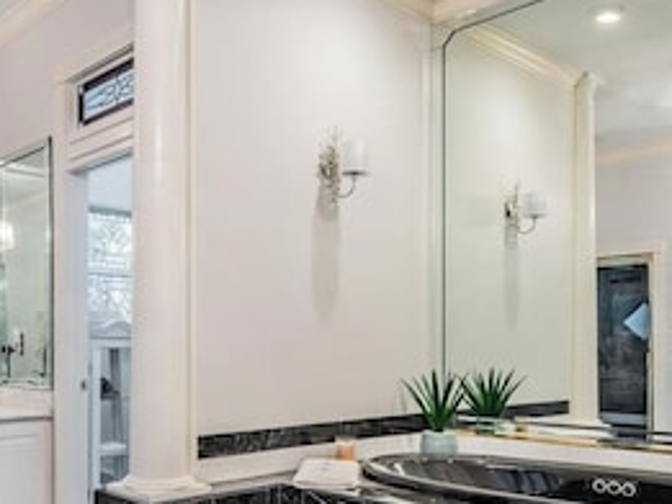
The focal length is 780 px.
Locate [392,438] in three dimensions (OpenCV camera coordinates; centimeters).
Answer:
(27, 95, 400)

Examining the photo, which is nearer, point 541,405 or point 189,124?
point 189,124

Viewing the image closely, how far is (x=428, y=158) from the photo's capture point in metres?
4.46

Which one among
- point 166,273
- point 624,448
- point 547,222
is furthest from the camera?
point 547,222

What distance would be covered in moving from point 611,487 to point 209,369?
1.78 meters

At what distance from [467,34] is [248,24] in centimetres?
148

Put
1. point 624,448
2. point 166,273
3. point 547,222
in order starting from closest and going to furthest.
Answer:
1. point 166,273
2. point 624,448
3. point 547,222

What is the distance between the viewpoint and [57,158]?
394cm

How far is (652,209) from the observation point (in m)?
3.87

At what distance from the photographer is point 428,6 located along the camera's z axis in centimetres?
458

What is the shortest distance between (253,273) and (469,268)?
1.46 m

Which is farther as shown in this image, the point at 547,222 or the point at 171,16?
the point at 547,222

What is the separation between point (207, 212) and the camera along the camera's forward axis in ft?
10.6

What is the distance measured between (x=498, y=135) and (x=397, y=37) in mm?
738

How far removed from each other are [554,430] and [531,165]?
54.3 inches

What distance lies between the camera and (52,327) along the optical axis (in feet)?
12.7

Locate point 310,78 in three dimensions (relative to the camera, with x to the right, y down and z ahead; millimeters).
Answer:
(-147, -786, 3810)

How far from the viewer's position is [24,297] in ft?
13.2

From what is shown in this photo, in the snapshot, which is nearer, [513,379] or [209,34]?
[209,34]

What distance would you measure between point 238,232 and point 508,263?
167 centimetres

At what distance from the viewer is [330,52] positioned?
3.94m

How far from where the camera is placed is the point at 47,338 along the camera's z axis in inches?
153

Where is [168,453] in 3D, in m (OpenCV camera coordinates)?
(-0.65, 0.78, 2.91)
